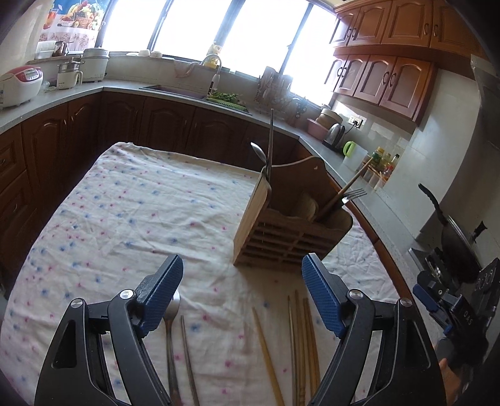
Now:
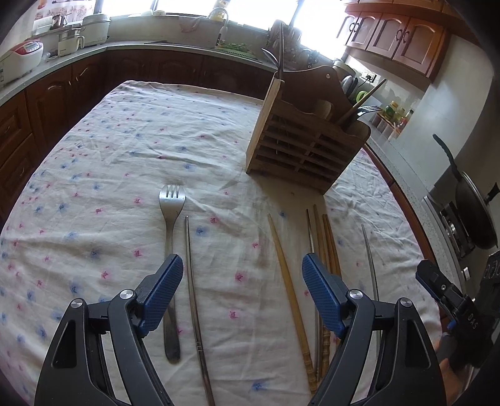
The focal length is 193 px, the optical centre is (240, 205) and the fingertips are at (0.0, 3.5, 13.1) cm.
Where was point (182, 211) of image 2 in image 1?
[178, 311]
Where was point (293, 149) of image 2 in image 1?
[277, 246]
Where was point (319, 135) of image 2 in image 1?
[302, 234]
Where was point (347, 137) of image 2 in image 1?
[330, 232]
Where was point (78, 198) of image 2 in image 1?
[82, 289]
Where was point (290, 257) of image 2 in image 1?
[271, 343]
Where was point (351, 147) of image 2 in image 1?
[333, 239]
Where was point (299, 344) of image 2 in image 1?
out of view
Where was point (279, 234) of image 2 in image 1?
[262, 324]
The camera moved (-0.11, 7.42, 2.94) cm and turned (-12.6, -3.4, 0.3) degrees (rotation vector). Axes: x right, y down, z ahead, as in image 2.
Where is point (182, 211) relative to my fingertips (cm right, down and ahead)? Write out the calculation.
Same point in image 1: (178, 311)
Lens distortion: too large to triangulate
Depth by eye ≈ 19.9 cm
Right of the camera ≈ -6.2 cm
Down from the camera ≈ 0.7 cm
Offset = (right, down, depth) − fingertips = (-6.2, 0.7, 19.9) − (0.0, 3.5, 13.1) = (-6.2, -2.8, 6.8) cm
Between the fingers? no
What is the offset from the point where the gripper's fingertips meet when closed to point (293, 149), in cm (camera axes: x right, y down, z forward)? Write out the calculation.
Same point in image 1: (277, 246)
Lens distortion: too large to triangulate
Depth by eye ≈ 24.4 cm
Right of the camera ≈ 7.0 cm
Down from the camera ≈ -7.5 cm
Offset = (right, down, depth) − fingertips = (7.0, -7.5, 24.4) − (0.0, 3.5, 13.1) = (7.0, -11.0, 11.3) cm
Between the fingers? no
